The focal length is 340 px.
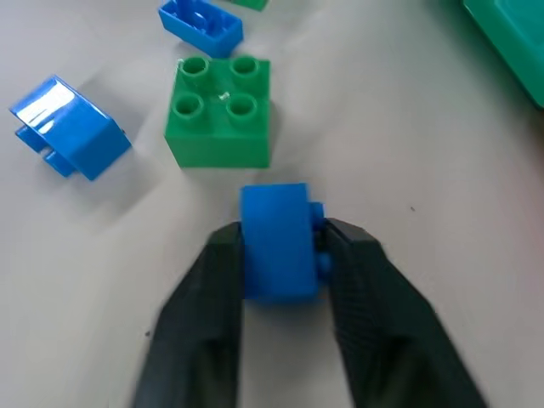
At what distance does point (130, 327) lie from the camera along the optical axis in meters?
0.099

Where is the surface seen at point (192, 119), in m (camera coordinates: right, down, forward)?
(-0.022, -0.024, 0.098)

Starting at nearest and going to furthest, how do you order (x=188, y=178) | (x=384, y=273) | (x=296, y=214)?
(x=384, y=273) < (x=296, y=214) < (x=188, y=178)

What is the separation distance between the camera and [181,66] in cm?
10.4

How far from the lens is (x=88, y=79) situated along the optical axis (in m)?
0.137

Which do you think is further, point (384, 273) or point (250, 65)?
point (250, 65)

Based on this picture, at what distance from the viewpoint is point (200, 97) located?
0.333 ft

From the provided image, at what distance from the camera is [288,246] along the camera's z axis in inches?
3.46

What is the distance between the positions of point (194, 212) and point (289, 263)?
0.139 feet

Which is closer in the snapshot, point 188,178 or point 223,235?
point 223,235

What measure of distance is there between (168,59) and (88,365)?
11.6 centimetres

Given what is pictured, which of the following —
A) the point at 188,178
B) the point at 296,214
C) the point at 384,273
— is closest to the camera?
the point at 384,273

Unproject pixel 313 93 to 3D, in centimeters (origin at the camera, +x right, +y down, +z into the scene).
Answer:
(1.8, -4.3, 13.1)

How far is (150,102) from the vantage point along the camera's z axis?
132 mm

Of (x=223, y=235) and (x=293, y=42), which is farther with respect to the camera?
(x=293, y=42)

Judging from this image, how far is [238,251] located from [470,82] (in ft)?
0.378

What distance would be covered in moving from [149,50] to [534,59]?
0.458 ft

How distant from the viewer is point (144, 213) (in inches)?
4.48

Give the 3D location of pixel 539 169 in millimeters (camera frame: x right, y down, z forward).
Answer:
(96, -12, 116)

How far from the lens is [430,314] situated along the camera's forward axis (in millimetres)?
64

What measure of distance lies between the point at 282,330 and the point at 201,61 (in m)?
0.086

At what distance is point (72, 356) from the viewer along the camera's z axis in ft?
0.318
